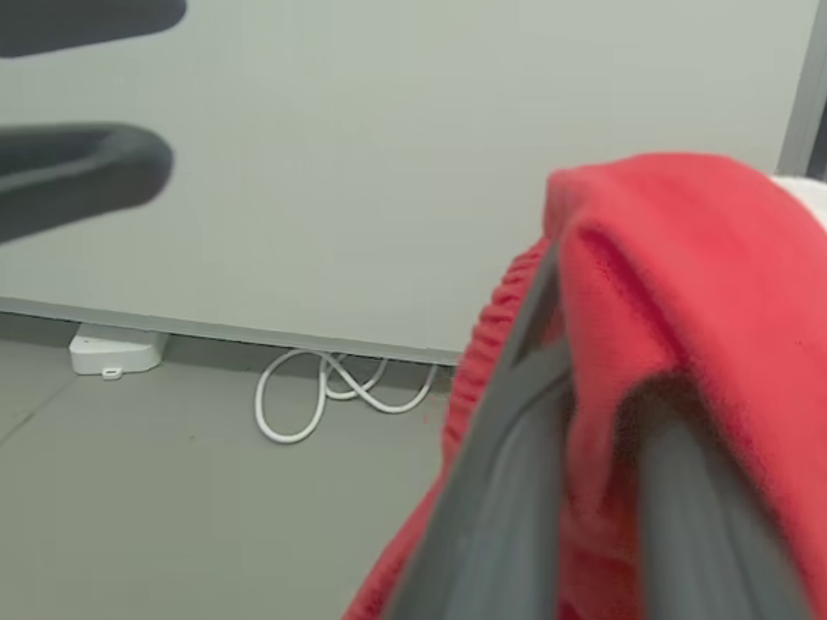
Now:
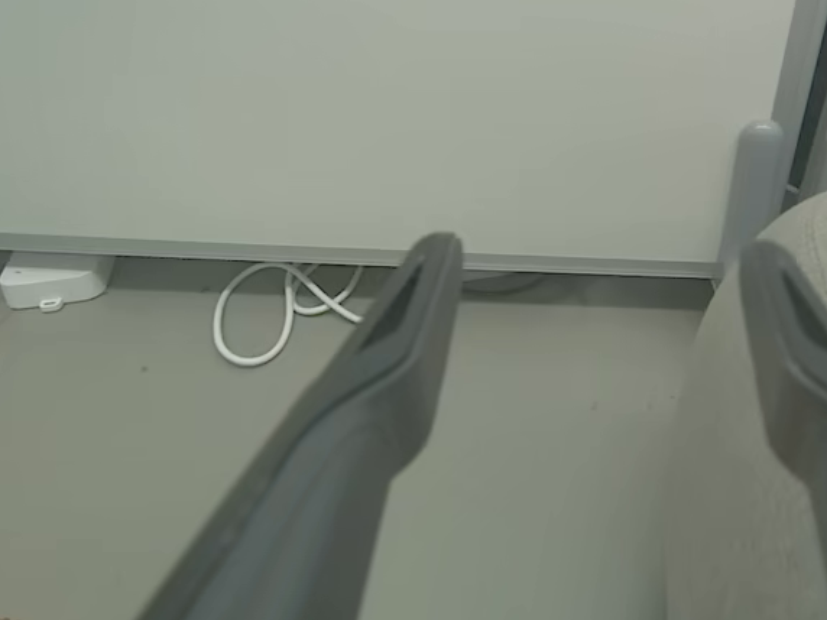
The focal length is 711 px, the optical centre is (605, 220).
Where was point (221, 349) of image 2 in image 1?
[261, 424]
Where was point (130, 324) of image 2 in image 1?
[181, 396]
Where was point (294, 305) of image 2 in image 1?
[326, 390]
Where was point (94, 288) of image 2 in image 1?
[151, 360]
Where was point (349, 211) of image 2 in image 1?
[386, 311]
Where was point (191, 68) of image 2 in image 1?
[270, 184]
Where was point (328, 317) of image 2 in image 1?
[356, 402]
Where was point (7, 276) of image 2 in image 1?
[76, 345]
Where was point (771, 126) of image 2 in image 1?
hidden
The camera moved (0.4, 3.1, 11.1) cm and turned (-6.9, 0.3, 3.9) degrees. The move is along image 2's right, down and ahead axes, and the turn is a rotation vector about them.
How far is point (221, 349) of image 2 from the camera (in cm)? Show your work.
Same point in image 1: (261, 424)
Lens distortion: small
Without the rotation = (261, 424) rotated by (6.9, -0.3, -3.9) degrees = (278, 357)
Parallax in x = 278 - 221 = 57 px
Pixels from centre = 278 - 605 = -327 px
Depth = (focal length × move right - pixels from centre × move ahead) / parallax = (711 × 0.4 - (-327) × 11.1) / 57 = (284.4 - (-3629.7)) / 57 = 3914.1 / 57 = 68.7 cm
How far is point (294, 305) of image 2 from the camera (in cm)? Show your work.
Same point in image 1: (326, 390)
Lens distortion: small
Without the rotation = (326, 390) rotated by (6.9, -0.3, -3.9) degrees = (337, 320)
Parallax in x = 337 - 294 = 43 px
Pixels from centre = 337 - 605 = -268 px
Depth = (focal length × move right - pixels from centre × move ahead) / parallax = (711 × 0.4 - (-268) × 11.1) / 43 = (284.4 - (-2974.8)) / 43 = 3259.2 / 43 = 75.8 cm
